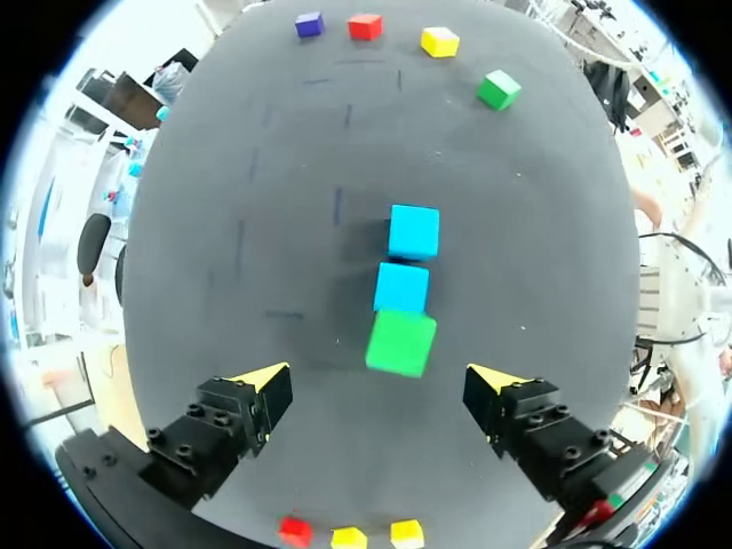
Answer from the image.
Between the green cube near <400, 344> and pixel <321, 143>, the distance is 17.2 centimeters.
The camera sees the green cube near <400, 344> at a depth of 11.3 centimeters.
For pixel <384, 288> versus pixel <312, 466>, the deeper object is pixel <312, 466>.
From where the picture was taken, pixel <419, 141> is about 17.7 centimeters away.
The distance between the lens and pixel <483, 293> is 17.3 centimeters.
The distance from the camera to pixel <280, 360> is 17.4 centimeters.
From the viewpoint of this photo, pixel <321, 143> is 17.9 centimeters away.
